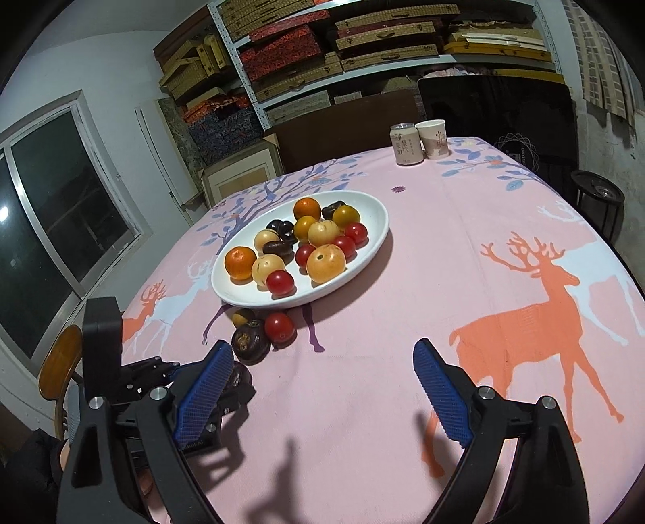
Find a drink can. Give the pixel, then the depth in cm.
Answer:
(407, 144), 45.8 cm

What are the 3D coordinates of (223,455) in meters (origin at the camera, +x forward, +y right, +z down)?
(0.162, -0.088, 0.158)

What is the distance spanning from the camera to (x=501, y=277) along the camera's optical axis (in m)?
0.20

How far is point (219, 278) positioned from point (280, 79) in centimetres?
133.6

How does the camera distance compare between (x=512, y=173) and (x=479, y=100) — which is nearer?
(x=512, y=173)

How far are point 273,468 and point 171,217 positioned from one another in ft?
5.49

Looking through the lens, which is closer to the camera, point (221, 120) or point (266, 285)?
point (266, 285)

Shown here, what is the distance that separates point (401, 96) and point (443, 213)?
44.53 inches

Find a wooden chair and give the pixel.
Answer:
(60,358)

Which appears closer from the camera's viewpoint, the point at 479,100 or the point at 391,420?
the point at 391,420

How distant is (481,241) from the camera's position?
0.814 feet

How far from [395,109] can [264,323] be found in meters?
1.32

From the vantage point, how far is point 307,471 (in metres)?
0.14

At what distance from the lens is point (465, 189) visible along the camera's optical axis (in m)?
0.34

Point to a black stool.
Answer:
[596, 201]

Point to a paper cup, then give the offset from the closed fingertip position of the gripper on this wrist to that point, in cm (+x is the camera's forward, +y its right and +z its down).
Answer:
[433, 139], offset (31.3, 23.7, -33.1)

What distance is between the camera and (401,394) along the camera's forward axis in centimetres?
16.5

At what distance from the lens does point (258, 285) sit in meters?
0.32

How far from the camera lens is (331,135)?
4.082 ft

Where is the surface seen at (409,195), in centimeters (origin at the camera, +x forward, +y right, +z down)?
(38.7, 14.4, -13.4)

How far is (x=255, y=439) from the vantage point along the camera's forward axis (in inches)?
6.66
